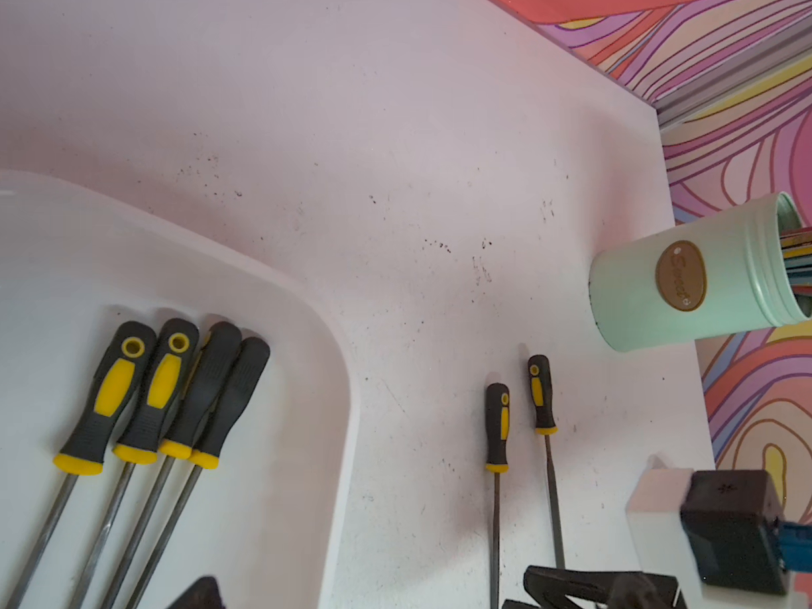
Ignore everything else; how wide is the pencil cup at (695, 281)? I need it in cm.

Approximately 9.6 centimetres.

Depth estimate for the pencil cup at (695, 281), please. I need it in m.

Maybe 0.381 metres.

